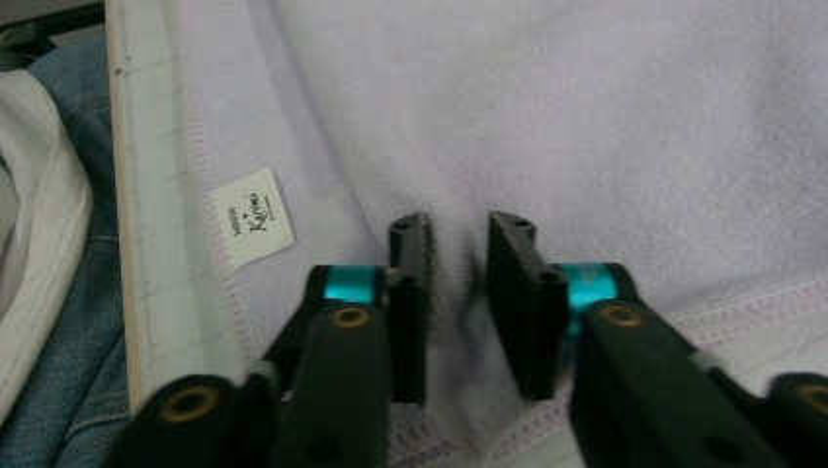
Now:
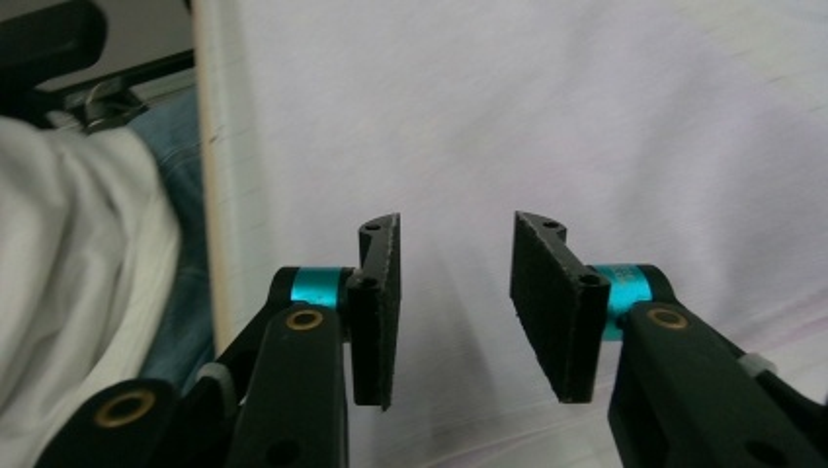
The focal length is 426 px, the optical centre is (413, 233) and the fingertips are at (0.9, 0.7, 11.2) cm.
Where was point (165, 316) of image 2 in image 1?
[71, 292]
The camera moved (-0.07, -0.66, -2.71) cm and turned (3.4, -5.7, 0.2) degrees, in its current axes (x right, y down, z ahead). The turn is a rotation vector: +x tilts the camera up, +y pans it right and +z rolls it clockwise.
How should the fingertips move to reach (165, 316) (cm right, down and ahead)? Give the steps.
Match in image 1: (71, 292)
Lens distortion: small
With the camera's turn undone = (71, 292) rotated by (-3.4, 5.7, -0.2) degrees = (133, 314)
Shift in x = 133 - 165 = -32 px
Pixels from centre = 133 - 413 = -280 px
Depth = (focal length × move right - pixels from centre × move ahead) / shift = (426 × (-0.07) - (-280) × (-2.71)) / (-32) = (-29.82 - 758.8) / (-32) = -788.62 / (-32) = 24.6 cm
Right of the camera = (x - centre x) × depth / focal length = (165 - 413) × 24.6 / 426 = -14.3 cm
Down from the camera = (y - centre y) × depth / focal length = (316 - 233) × 24.6 / 426 = 4.8 cm
From the fingertips = (right, down, depth) - fingertips = (-14.3, 4.8, 24.6) - (0.9, 0.7, 11.2) = (-15.2, 4.1, 13.4) cm
Is that point where the fingertips would close? no
